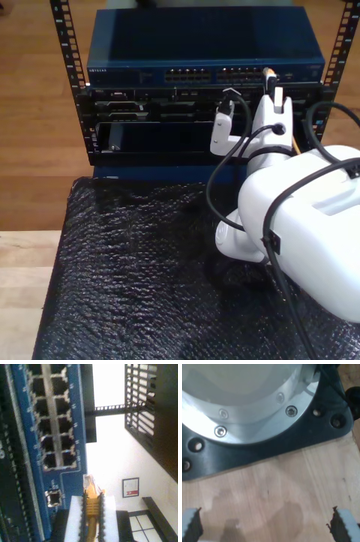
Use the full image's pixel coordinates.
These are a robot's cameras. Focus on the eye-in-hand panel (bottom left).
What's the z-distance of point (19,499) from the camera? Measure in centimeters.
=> 17.5 centimeters
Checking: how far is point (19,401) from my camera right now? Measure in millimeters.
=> 155 millimeters
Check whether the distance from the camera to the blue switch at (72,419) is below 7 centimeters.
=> no
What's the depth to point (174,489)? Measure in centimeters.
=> 344.5 centimeters
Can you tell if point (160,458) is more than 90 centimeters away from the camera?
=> no
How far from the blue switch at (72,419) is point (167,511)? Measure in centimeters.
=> 363.5 centimeters
